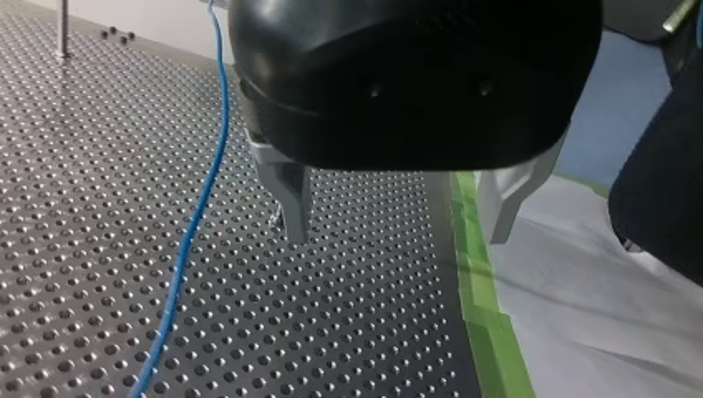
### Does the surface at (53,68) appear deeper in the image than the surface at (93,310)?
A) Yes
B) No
A

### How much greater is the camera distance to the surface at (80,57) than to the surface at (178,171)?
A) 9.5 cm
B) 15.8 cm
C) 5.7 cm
B

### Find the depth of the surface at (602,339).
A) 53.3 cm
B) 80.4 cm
A

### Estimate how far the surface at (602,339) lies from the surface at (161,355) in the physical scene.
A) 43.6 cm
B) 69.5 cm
A

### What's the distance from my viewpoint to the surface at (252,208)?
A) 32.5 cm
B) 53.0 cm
B

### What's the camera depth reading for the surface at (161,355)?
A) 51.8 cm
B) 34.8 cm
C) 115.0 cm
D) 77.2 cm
B

